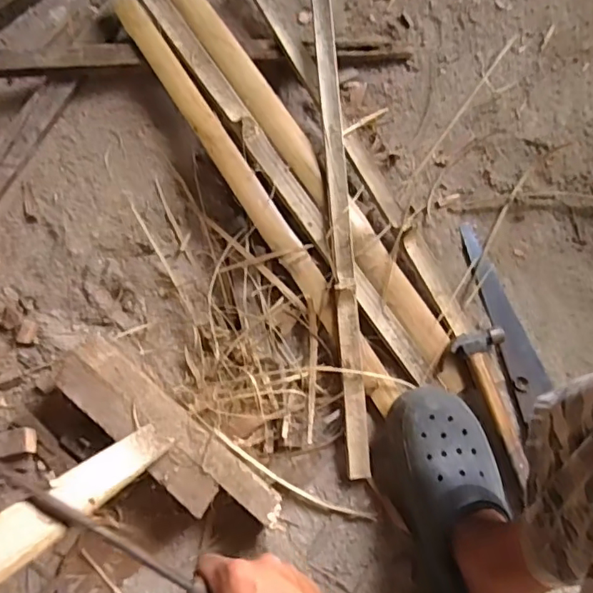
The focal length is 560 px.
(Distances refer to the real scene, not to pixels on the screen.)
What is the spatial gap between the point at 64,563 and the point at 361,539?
35.7cm

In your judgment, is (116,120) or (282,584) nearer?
(282,584)

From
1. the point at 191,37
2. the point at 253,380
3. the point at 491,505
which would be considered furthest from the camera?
the point at 191,37

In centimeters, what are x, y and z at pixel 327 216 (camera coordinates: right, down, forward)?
(4.2, -10.7, 74.9)

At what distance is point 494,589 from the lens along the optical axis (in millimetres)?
584

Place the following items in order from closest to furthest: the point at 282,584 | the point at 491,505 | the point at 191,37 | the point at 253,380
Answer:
the point at 282,584 → the point at 491,505 → the point at 253,380 → the point at 191,37

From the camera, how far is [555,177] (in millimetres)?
811

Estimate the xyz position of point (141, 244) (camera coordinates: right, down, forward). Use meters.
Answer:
(-0.214, -0.071, 0.779)

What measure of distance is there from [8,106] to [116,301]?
325mm

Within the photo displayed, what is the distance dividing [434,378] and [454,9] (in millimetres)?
579

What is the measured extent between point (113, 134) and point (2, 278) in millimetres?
247

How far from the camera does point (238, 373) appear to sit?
706 millimetres

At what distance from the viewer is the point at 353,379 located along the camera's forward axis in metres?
0.693

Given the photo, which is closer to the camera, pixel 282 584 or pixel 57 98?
pixel 282 584

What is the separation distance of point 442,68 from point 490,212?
0.236 m

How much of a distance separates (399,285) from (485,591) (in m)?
0.377

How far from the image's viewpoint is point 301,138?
77.7cm

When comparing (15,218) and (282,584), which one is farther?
(15,218)

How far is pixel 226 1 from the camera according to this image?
2.777ft

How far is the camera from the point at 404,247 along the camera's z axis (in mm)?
752

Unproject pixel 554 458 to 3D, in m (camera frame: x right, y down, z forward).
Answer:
(0.239, 0.150, 0.499)

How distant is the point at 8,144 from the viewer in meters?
0.772

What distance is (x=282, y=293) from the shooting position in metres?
0.729
